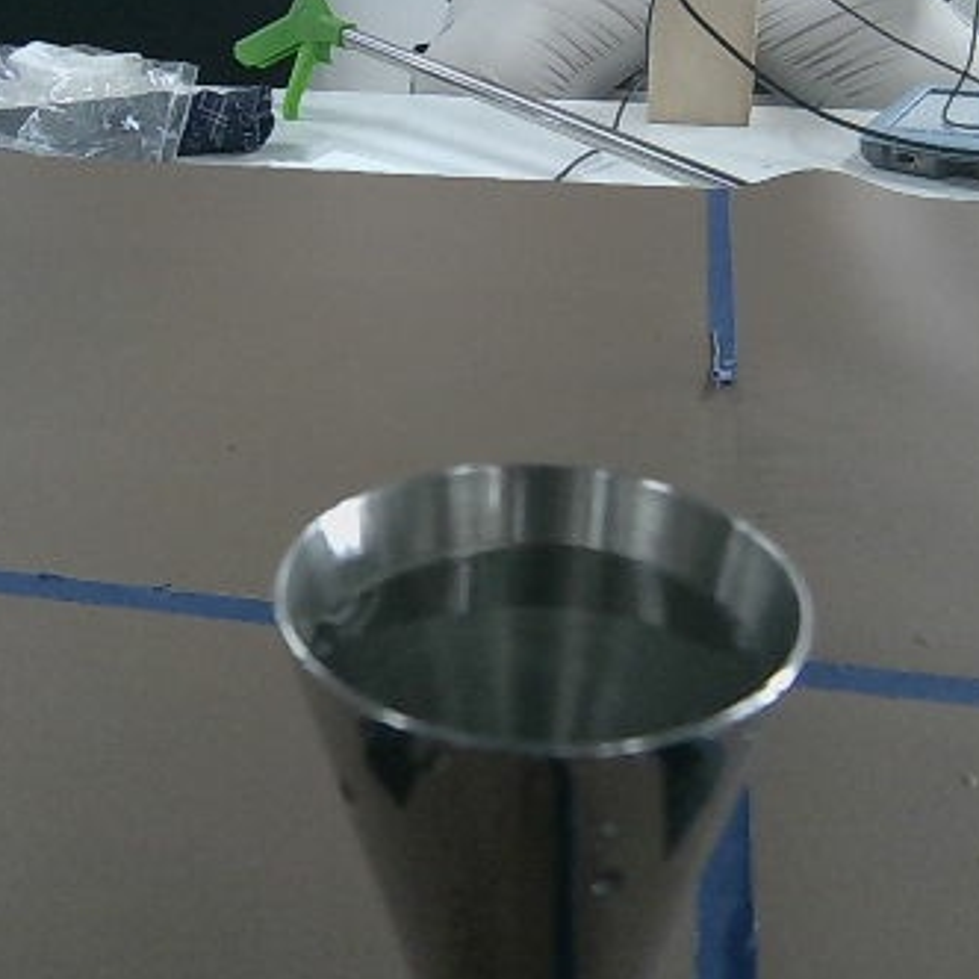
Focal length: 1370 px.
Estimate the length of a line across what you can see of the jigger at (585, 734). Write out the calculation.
Actual span: about 3.6 cm
Opposite edges: (319, 734), (750, 734)
Apparent span = 750 - 319 = 431 px
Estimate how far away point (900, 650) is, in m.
0.314
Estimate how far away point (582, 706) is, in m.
0.136
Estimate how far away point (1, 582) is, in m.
0.345
